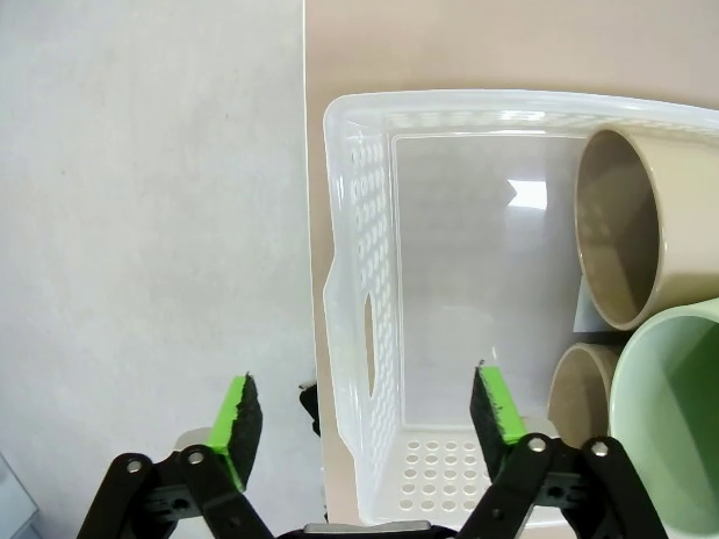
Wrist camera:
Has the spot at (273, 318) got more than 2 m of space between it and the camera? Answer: no
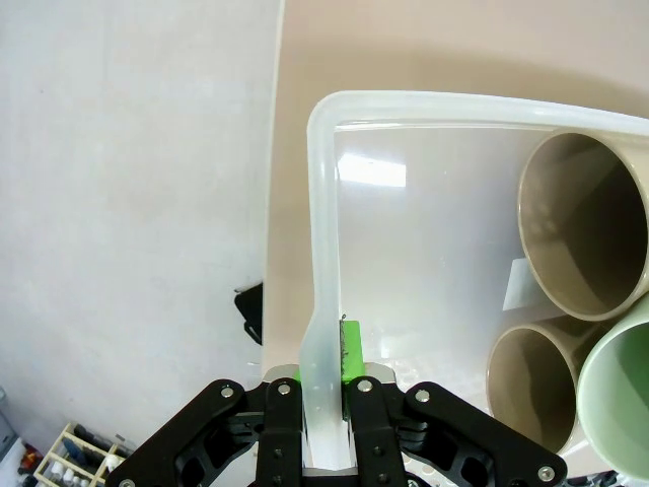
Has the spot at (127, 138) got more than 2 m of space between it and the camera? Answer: no
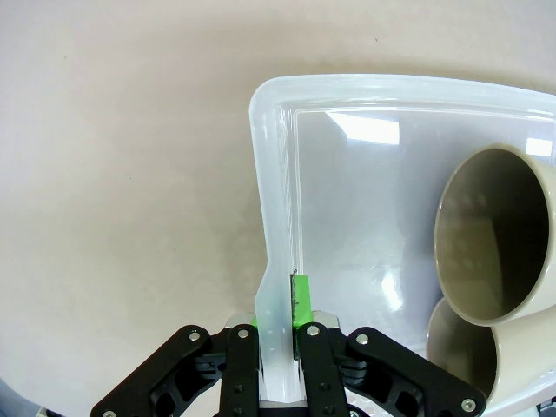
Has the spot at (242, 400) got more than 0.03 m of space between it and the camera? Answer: yes
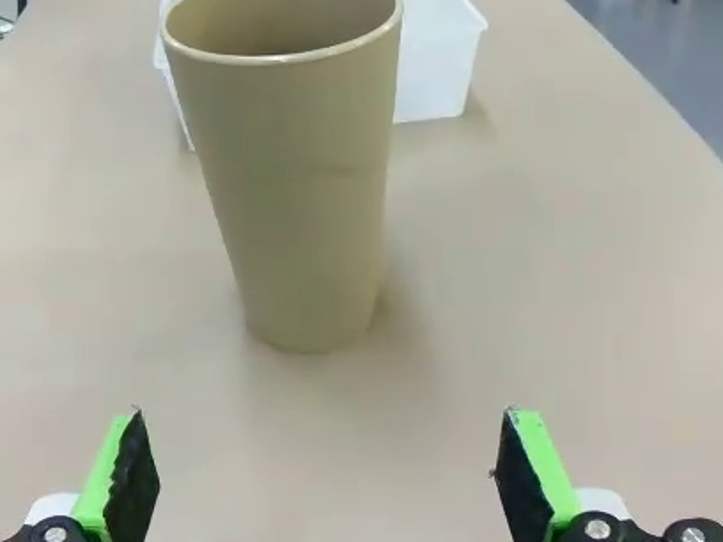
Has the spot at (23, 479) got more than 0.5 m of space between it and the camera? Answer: no
